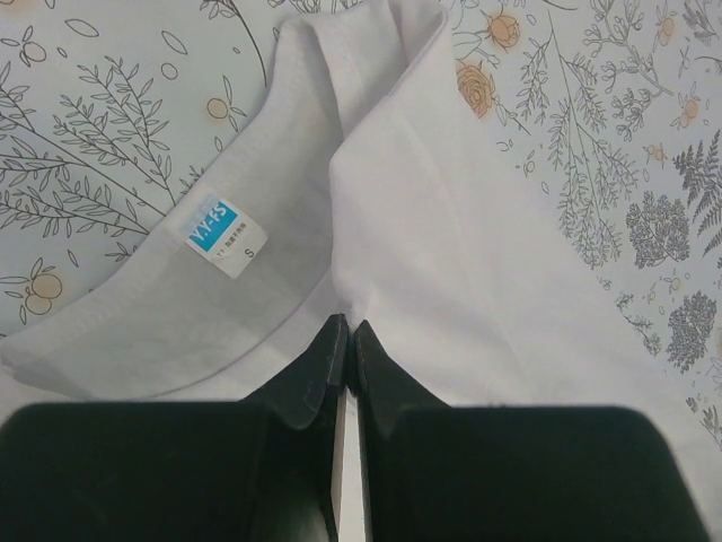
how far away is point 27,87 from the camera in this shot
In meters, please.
Roughly 0.159 meters
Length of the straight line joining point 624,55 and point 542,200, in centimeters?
Roughly 10.8 centimeters
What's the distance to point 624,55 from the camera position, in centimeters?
Roughly 26.9 centimeters
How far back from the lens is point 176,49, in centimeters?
Roughly 17.5 centimeters
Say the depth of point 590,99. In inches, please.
Roughly 10.4 inches
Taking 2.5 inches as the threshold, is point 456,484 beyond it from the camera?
No
